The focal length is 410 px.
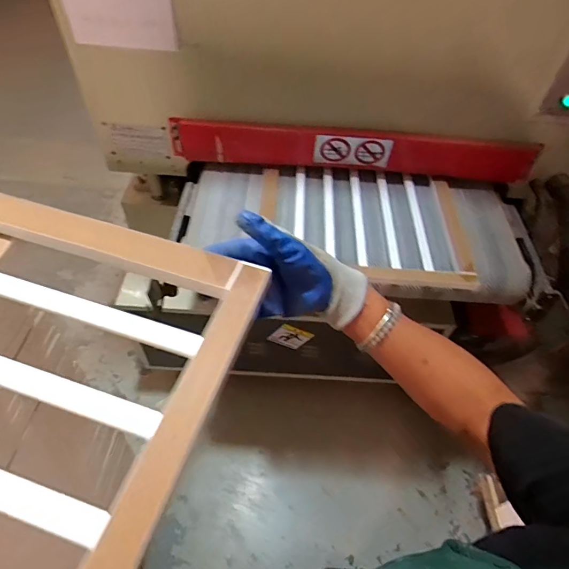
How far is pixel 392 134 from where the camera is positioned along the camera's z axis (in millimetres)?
1109

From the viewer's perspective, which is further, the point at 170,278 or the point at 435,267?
the point at 435,267

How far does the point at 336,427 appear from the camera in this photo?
1646 mm

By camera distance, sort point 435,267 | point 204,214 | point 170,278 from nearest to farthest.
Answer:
1. point 170,278
2. point 435,267
3. point 204,214

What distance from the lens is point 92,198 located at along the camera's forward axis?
260.3 centimetres

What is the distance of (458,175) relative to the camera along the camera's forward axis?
1102 millimetres

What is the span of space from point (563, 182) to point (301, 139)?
2.382ft

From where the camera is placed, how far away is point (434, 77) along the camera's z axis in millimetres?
1142

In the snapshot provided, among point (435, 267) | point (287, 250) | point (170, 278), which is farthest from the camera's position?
point (435, 267)

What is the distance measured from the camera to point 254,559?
1.336 m

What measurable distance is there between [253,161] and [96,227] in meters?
0.714

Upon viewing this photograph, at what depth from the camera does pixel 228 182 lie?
1082 millimetres

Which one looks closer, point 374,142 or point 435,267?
point 435,267

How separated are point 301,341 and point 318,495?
54.9cm

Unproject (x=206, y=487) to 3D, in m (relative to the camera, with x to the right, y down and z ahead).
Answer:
(-0.277, 0.719, 1.439)

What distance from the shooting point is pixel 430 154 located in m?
1.087

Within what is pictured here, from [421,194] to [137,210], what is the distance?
84.7 centimetres

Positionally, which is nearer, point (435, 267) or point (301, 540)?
point (435, 267)

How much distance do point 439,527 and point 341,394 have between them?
0.548 metres

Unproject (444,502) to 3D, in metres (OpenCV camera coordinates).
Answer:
(0.573, 0.782, 1.458)

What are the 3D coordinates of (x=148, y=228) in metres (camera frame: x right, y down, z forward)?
(-0.436, -0.181, 1.304)

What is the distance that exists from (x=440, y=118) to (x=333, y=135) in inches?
16.93

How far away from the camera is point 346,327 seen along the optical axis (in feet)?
1.511
